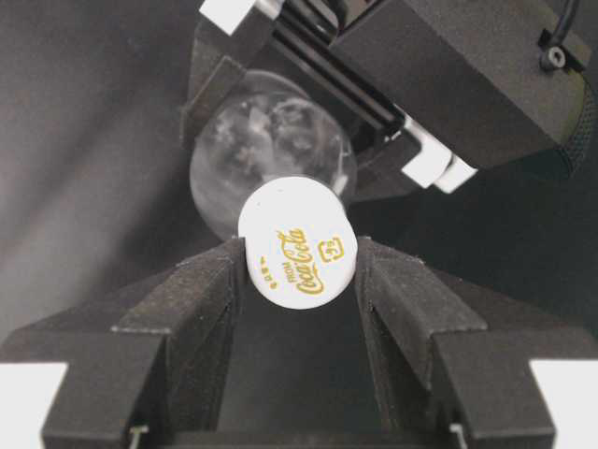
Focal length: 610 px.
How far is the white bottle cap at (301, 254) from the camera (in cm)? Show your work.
Actual span ≈ 4.0 cm
Edges: (281, 177), (316, 307)
Span in pixels = sqrt((316 - 281)^2 + (307 - 177)^2) = 135 px
Distance = focal length * actual span / span in pixels = 610 * 4.0 / 135 = 18.1 cm
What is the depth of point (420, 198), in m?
0.371
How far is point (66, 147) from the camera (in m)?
0.334
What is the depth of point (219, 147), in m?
0.224
